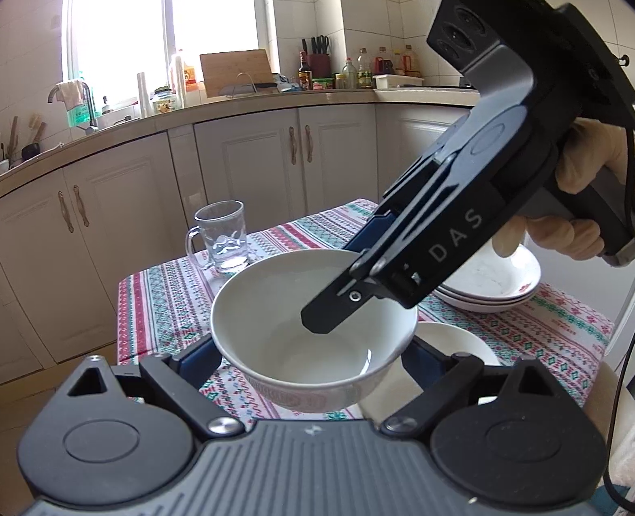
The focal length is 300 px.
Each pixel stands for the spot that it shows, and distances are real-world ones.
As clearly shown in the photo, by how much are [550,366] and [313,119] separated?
41.84 inches

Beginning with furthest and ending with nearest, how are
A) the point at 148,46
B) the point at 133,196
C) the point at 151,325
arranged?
the point at 148,46 → the point at 133,196 → the point at 151,325

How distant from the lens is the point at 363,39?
4.054 ft

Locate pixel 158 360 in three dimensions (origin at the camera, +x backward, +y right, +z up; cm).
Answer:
(-8.9, -5.5, -3.5)

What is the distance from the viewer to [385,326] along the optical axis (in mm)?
162

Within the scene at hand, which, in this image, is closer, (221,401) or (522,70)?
(522,70)

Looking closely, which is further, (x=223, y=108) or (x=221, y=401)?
(x=223, y=108)

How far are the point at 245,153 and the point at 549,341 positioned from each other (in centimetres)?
99.6

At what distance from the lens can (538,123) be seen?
0.064 m

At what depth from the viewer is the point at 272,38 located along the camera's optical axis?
1281mm

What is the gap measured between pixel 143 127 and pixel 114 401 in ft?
3.033

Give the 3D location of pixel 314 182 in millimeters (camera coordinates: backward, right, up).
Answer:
(-1169, -12, 298)

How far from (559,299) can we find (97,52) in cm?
181.5

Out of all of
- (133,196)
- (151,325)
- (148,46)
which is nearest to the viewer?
(151,325)

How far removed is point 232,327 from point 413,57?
172.9 cm

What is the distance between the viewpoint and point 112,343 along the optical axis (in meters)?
0.946

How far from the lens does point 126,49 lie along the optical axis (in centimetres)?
95.8

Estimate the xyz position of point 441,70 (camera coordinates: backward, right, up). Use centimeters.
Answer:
(-126.0, 65.0, 98.4)

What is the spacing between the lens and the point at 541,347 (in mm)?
265

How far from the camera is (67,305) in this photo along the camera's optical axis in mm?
793

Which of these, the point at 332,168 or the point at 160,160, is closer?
the point at 160,160

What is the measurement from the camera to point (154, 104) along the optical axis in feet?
3.478

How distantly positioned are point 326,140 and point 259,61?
0.635 meters
